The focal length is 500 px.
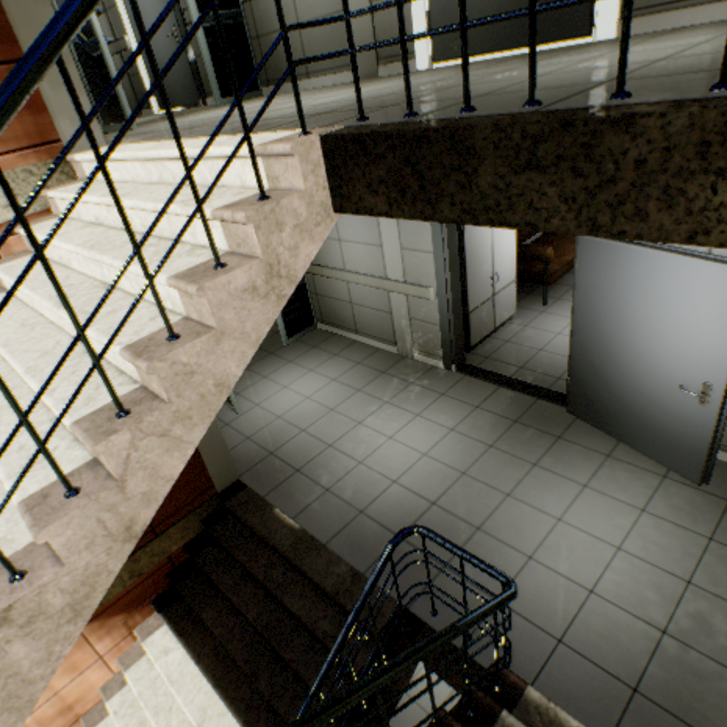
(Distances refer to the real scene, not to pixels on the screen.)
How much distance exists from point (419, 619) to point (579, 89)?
3.62m

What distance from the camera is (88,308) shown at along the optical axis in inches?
89.9

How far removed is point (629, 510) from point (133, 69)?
10028 mm

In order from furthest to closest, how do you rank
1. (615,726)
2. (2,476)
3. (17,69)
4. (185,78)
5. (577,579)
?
(185,78), (577,579), (615,726), (2,476), (17,69)

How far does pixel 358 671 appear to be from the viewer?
12.3 feet

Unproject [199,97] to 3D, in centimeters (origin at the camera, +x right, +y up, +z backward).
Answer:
(-255, 411, -778)

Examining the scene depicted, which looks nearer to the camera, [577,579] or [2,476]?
[2,476]

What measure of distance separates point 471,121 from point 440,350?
5247 mm

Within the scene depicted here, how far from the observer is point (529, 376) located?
637 centimetres

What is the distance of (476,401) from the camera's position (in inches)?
240

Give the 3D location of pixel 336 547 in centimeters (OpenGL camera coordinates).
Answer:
(-25, -171, -456)

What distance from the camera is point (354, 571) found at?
431 cm

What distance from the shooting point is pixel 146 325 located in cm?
199

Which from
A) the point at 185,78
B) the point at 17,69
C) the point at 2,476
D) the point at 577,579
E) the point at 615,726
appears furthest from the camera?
the point at 185,78

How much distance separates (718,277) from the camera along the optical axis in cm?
370

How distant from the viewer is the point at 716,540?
13.4 ft

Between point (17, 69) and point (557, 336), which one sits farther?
point (557, 336)

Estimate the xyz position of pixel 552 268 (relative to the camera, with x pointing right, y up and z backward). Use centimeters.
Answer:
(284, 142, -768)

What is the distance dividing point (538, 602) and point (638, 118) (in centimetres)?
364

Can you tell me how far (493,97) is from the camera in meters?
2.00

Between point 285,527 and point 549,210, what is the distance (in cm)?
418

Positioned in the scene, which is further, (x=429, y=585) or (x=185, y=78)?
(x=185, y=78)

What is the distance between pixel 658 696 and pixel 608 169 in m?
3.47
